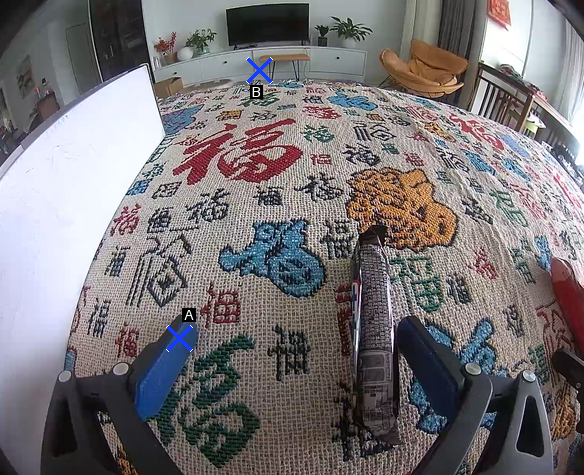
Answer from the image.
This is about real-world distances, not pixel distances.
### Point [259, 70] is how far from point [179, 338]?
I get 104.3 inches.

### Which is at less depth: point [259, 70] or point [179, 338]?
Going with point [179, 338].

